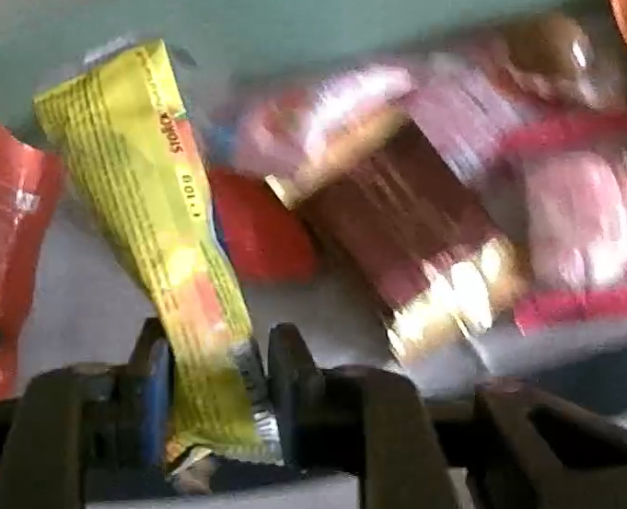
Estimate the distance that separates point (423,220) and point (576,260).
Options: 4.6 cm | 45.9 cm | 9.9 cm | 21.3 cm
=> 4.6 cm
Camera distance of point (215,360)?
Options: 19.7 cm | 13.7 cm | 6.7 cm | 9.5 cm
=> 13.7 cm
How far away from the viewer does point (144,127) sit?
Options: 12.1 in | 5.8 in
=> 5.8 in
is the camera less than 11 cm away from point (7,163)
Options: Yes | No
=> No
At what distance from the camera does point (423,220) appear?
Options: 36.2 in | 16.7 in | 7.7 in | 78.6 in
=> 7.7 in
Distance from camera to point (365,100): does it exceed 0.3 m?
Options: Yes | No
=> No
